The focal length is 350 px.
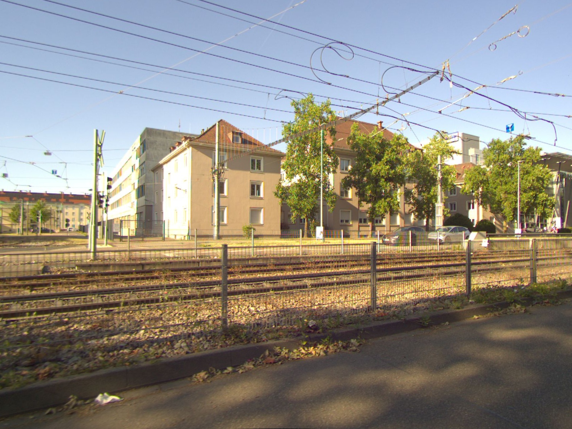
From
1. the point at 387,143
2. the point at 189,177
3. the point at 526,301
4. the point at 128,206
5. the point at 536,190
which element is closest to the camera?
the point at 526,301

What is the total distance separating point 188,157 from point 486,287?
3461cm

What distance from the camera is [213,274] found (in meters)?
9.34

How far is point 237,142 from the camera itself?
40070mm

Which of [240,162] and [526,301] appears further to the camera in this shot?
[240,162]

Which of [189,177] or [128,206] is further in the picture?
[128,206]

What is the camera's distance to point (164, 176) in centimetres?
4689

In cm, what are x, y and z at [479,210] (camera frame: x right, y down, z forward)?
(3587, -77, 6607)

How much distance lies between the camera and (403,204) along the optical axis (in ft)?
187

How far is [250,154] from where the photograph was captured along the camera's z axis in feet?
135

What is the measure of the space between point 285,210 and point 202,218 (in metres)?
13.1

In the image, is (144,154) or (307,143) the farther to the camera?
(144,154)

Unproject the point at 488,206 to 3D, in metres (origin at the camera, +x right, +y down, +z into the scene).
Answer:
(34.29, -1.33, 60.38)

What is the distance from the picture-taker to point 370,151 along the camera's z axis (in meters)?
43.4

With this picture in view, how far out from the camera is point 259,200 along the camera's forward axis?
41606 mm

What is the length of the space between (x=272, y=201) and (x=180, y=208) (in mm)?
10827

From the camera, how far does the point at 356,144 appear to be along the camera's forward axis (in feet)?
152

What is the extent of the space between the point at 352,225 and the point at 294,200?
16.0 m

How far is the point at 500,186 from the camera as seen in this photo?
5668cm

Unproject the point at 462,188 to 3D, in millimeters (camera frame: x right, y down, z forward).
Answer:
(32118, -4600, 64580)

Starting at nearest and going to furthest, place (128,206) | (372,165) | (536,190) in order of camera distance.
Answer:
(372,165) → (536,190) → (128,206)

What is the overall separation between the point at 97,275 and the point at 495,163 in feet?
215

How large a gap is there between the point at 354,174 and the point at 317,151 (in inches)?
346
